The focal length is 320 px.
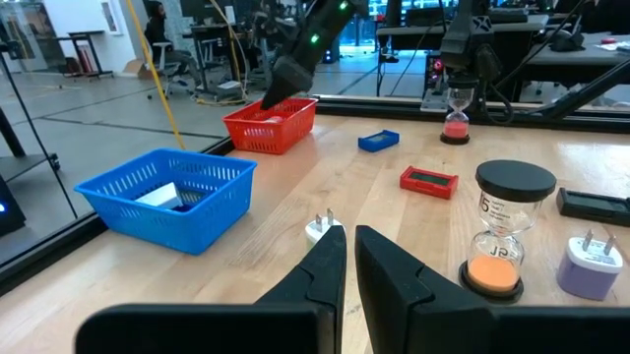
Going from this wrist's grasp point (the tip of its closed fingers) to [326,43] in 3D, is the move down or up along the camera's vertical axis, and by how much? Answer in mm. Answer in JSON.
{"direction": "up", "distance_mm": 217}

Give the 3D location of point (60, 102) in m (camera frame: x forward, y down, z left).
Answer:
(4.354, -1.075, 3.548)

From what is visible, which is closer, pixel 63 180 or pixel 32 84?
pixel 63 180

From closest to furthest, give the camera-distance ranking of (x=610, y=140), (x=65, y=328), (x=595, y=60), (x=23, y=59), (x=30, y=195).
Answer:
(x=65, y=328), (x=610, y=140), (x=595, y=60), (x=30, y=195), (x=23, y=59)

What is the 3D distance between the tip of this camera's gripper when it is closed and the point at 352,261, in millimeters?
186

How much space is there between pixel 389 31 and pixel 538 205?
0.999m

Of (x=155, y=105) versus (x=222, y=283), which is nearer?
(x=222, y=283)

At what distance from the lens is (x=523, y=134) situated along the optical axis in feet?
1.751

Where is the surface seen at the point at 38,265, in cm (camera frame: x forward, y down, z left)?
(29.0, 7.9, 25.6)

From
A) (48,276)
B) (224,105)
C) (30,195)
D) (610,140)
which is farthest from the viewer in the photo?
(224,105)

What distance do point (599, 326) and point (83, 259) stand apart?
0.379 metres

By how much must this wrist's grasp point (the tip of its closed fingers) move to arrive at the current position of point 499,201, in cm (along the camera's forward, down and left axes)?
(9.6, -0.6, -10.8)

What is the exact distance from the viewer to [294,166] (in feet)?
1.548

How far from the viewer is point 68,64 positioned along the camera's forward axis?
204.08 inches

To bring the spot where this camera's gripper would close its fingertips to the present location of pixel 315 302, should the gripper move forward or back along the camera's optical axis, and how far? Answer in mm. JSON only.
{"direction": "back", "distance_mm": 51}

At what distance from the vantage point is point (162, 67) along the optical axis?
4.101 metres

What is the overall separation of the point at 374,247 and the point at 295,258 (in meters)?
0.217

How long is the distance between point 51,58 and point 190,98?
8.355 ft

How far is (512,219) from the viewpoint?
0.686 feet

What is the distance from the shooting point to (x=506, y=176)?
8.17 inches

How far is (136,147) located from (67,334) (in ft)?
10.127

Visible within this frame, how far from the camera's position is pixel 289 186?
41.6 cm

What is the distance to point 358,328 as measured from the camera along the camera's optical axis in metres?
0.224

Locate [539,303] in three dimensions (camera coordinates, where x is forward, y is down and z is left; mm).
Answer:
(235, 92, -165)

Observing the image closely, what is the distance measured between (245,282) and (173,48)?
175.84 inches

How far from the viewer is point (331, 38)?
18.04 inches
